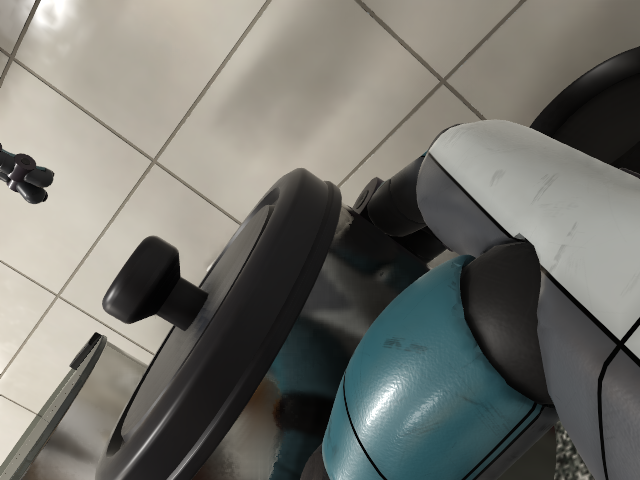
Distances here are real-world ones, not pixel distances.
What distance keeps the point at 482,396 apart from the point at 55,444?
0.501m

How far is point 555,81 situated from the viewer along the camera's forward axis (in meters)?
0.556

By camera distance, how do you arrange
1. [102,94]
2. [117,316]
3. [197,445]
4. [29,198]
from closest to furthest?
[197,445]
[117,316]
[29,198]
[102,94]

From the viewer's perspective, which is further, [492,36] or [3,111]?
[3,111]

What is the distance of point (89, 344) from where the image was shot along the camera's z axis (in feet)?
2.180

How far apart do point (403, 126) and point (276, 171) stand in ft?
0.527

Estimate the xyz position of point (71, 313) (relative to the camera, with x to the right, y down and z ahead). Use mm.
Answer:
(-382, 113, 822)

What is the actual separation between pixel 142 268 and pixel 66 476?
40.5 cm

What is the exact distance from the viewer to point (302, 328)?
0.471 feet

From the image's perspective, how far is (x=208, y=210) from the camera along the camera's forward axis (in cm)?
69.1

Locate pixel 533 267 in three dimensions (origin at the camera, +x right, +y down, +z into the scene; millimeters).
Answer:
(37, 5, 93)

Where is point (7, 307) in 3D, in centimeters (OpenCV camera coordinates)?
(-48.5, 10.5, 83.1)

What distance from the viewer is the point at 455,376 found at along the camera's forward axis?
93 millimetres

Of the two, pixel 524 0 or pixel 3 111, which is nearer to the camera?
pixel 524 0

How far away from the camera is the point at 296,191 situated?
0.164 metres

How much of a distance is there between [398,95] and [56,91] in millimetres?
396

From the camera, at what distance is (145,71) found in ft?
1.965

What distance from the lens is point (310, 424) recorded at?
143mm

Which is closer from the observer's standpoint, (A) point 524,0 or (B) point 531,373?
(B) point 531,373

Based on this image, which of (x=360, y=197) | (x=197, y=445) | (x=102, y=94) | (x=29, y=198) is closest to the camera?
(x=197, y=445)

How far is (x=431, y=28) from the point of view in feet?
1.775

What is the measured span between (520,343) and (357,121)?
53.6 cm

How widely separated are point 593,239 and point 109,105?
63.4 centimetres
